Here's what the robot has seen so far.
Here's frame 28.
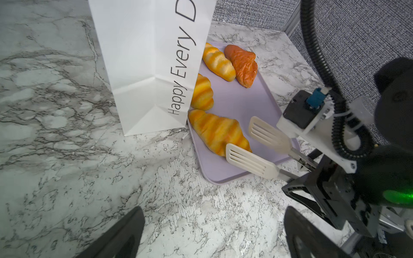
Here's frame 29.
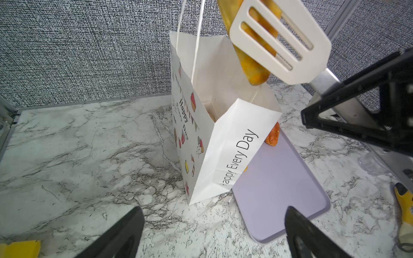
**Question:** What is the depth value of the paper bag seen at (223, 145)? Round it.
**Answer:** Around 20 cm

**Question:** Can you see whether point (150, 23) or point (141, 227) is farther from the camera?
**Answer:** Point (150, 23)

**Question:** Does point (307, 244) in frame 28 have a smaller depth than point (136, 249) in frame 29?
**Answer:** Yep

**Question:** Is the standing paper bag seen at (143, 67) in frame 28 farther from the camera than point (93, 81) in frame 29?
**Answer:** Nope

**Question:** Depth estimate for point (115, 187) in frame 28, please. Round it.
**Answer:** Around 22 cm

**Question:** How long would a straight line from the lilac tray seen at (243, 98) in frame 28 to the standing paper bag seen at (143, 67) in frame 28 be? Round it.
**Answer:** Around 28 cm

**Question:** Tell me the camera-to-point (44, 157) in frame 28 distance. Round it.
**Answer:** Around 21 cm

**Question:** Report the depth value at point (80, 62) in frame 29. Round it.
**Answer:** Around 42 cm

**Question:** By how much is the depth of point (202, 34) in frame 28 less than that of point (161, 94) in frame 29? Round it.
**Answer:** 39 cm

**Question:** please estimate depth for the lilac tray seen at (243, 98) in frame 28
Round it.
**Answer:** Around 39 cm

